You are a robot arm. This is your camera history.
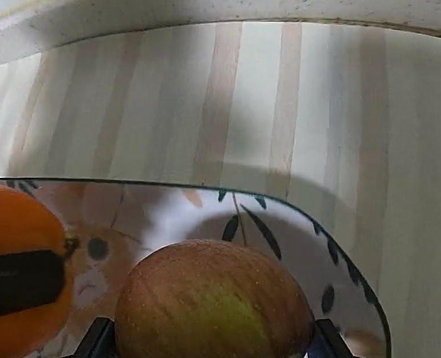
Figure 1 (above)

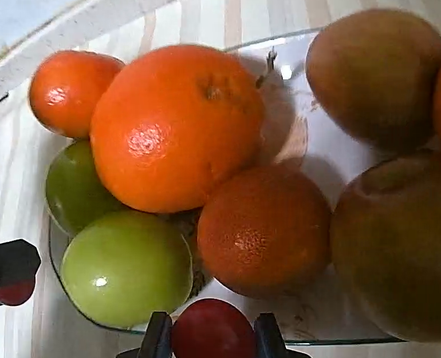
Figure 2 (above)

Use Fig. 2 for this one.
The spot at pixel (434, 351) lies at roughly 125 mm from the camera.
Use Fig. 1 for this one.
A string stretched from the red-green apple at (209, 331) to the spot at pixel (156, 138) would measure 127 mm.
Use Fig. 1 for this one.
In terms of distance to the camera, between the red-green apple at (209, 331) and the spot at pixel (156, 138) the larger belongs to the spot at pixel (156, 138).
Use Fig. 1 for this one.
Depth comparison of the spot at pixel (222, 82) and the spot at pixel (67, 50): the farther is the spot at pixel (67, 50).
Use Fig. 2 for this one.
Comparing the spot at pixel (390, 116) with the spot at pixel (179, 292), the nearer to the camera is the spot at pixel (390, 116).
